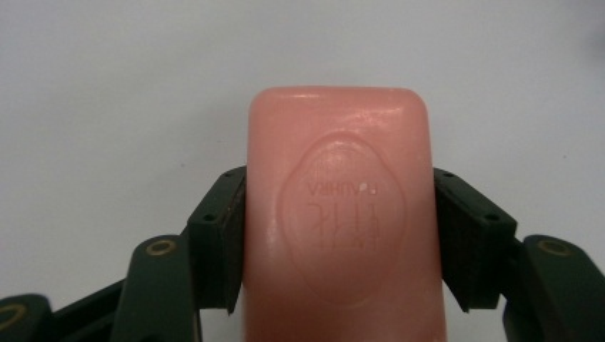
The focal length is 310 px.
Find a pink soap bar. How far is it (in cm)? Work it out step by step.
Location: (343, 268)
Endpoints: (247, 214), (434, 214)
Apparent size = 434 − 247 = 187 px
Real size ≈ 4.9 cm
Distance = focal length × real size ÷ apparent size = 310 × 4.9 ÷ 187 = 8.1 cm
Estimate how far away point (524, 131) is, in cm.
14.3
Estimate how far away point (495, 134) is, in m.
0.142
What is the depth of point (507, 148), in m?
0.141
